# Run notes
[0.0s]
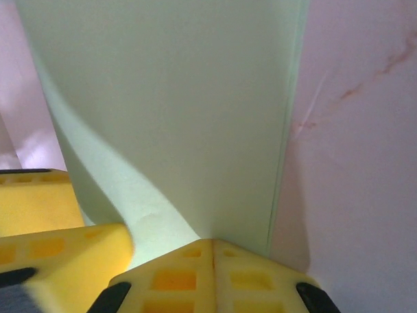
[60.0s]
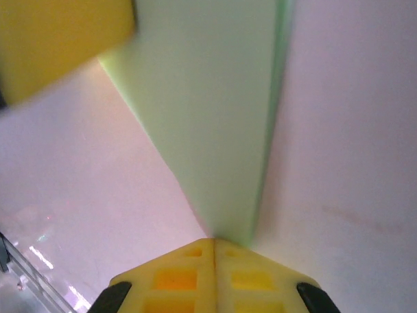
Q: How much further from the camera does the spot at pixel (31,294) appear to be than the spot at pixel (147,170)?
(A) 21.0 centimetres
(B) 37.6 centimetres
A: A
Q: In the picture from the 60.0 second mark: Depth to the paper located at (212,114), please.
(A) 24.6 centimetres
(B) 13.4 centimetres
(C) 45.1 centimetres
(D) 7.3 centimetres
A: D
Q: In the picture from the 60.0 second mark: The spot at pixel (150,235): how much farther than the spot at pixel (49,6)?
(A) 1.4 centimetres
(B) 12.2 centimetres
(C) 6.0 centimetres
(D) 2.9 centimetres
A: C
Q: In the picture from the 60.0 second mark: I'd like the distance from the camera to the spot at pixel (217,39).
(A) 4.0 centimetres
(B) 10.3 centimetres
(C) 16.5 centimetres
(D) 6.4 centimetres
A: D
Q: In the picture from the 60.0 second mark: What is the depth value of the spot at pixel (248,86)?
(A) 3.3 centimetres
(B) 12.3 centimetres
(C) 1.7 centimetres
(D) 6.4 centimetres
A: D
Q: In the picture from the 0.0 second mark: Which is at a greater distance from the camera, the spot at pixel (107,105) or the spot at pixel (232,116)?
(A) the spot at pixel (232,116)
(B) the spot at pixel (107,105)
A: B
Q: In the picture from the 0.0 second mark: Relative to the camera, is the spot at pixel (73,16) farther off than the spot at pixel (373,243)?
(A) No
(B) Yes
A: B
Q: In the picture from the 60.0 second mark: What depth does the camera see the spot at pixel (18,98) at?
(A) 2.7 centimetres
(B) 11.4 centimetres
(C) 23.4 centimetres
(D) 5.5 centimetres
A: D
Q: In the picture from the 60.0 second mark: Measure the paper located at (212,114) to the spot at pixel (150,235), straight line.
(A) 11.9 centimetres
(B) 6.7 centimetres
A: B
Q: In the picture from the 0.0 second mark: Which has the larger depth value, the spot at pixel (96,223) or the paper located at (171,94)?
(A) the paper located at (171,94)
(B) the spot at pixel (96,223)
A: B
